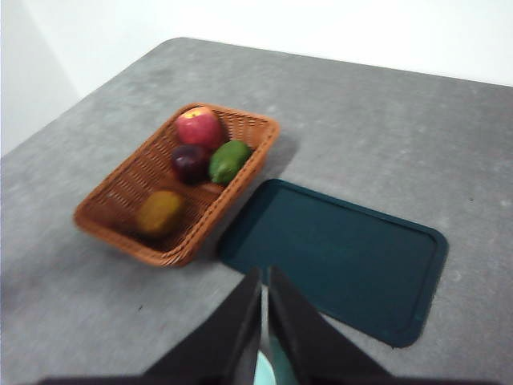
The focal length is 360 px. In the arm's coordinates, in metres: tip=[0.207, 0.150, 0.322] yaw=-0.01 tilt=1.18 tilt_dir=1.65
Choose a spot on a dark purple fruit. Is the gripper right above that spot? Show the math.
Dark purple fruit: at (191, 160)
Where the gripper would land: below the picture
Gap right in the picture ≈ -0.151 m
Gap up in the picture ≈ 0.346 m
Picture right, in the arm's axes = (cos(yaw), sin(yaw)) = (cos(-0.01), sin(-0.01)) = (1.000, -0.010)
Picture up, in the arm's axes = (-sin(yaw), cos(yaw)) = (0.010, 1.000)
Move = gap right * picture right + gap up * picture up = -0.151 * (1.000, -0.010) + 0.346 * (0.010, 1.000) = (-0.148, 0.348) m
Goal = tip + move = (0.207, 0.150) + (-0.148, 0.348) = (0.059, 0.498) m
Length of the move = sqrt((-0.148)^2 + 0.348^2) = 0.378 m
Lined up (within 0.02 m)? 0.378 >= 0.02, so no
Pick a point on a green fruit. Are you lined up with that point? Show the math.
Green fruit: at (230, 159)
Where the gripper would land: below the picture
Gap right in the picture ≈ -0.092 m
Gap up in the picture ≈ 0.342 m
Picture right, in the arm's axes = (cos(yaw), sin(yaw)) = (cos(-0.01), sin(-0.01)) = (1.000, -0.010)
Picture up, in the arm's axes = (-sin(yaw), cos(yaw)) = (0.010, 1.000)
Move = gap right * picture right + gap up * picture up = -0.092 * (1.000, -0.010) + 0.342 * (0.010, 1.000) = (-0.089, 0.343) m
Goal = tip + move = (0.207, 0.150) + (-0.089, 0.343) = (0.118, 0.493) m
Length of the move = sqrt((-0.089)^2 + 0.343^2) = 0.354 m
Lined up (within 0.02 m)? 0.354 >= 0.02, so no
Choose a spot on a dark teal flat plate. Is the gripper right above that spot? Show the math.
Dark teal flat plate: at (337, 257)
Where the gripper would land: below the picture
Gap right in the picture ≈ 0.039 m
Gap up in the picture ≈ 0.204 m
Picture right, in the arm's axes = (cos(yaw), sin(yaw)) = (cos(-0.01), sin(-0.01)) = (1.000, -0.010)
Picture up, in the arm's axes = (-sin(yaw), cos(yaw)) = (0.010, 1.000)
Move = gap right * picture right + gap up * picture up = 0.039 * (1.000, -0.010) + 0.204 * (0.010, 1.000) = (0.041, 0.204) m
Goal = tip + move = (0.207, 0.150) + (0.041, 0.204) = (0.248, 0.354) m
Length of the move = sqrt(0.041^2 + 0.204^2) = 0.208 m
Lined up (within 0.02 m)? 0.208 >= 0.02, so no
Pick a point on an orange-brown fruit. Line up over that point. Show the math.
Orange-brown fruit: at (159, 210)
Where the gripper would land: below the picture
Gap right in the picture ≈ -0.185 m
Gap up in the picture ≈ 0.259 m
Picture right, in the arm's axes = (cos(yaw), sin(yaw)) = (cos(-0.01), sin(-0.01)) = (1.000, -0.010)
Picture up, in the arm's axes = (-sin(yaw), cos(yaw)) = (0.010, 1.000)
Move = gap right * picture right + gap up * picture up = -0.185 * (1.000, -0.010) + 0.259 * (0.010, 1.000) = (-0.182, 0.261) m
Goal = tip + move = (0.207, 0.150) + (-0.182, 0.261) = (0.025, 0.411) m
Length of the move = sqrt((-0.182)^2 + 0.261^2) = 0.318 m
Already lined up (within 0.02 m)? 0.318 >= 0.02, so no
